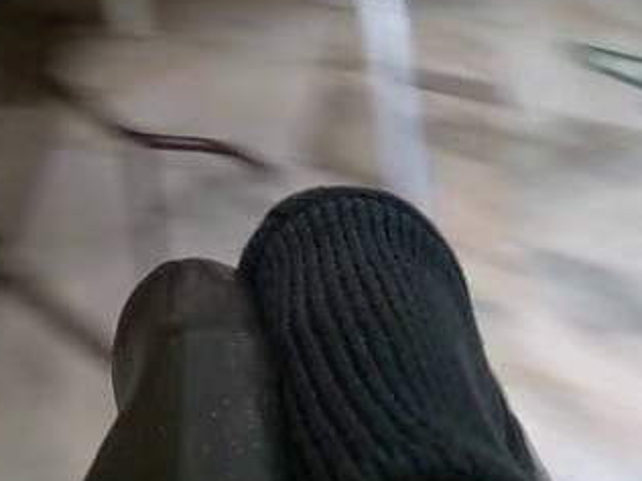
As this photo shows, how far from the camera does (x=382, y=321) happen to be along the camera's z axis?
71 millimetres

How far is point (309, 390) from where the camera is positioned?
0.225ft

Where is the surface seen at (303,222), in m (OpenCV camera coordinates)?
(-0.002, -0.002, 0.088)

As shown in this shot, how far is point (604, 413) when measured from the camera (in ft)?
3.103

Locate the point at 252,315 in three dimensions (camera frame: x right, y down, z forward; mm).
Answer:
(-7, 7, 78)

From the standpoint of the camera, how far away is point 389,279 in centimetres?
7.7

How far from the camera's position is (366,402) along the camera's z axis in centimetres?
6.6

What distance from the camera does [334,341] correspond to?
0.071 m

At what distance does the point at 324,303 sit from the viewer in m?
0.074

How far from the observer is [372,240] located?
84 millimetres

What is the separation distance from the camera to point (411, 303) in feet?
0.242
